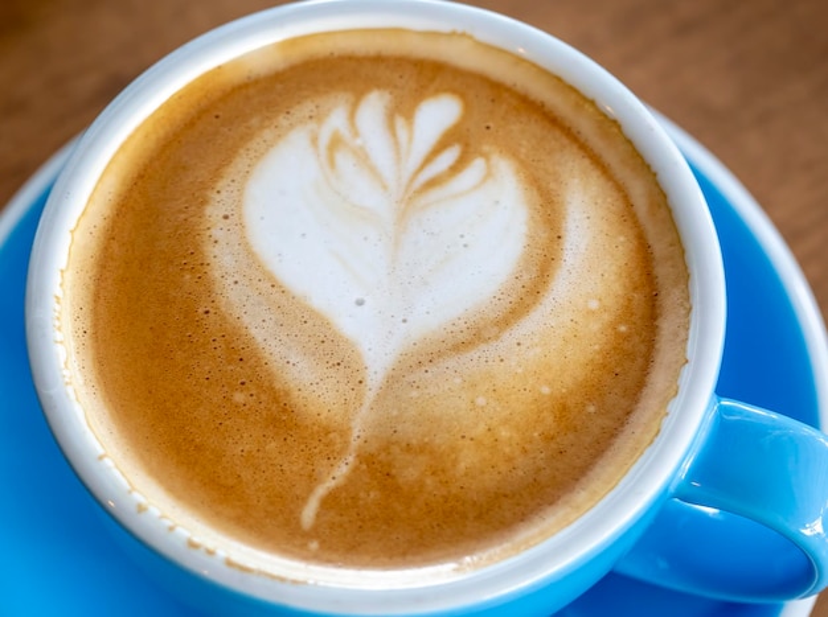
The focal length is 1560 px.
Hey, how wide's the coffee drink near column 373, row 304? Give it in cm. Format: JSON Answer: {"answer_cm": 8.5}
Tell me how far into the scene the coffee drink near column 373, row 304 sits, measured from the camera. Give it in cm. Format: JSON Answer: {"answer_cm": 21.3}
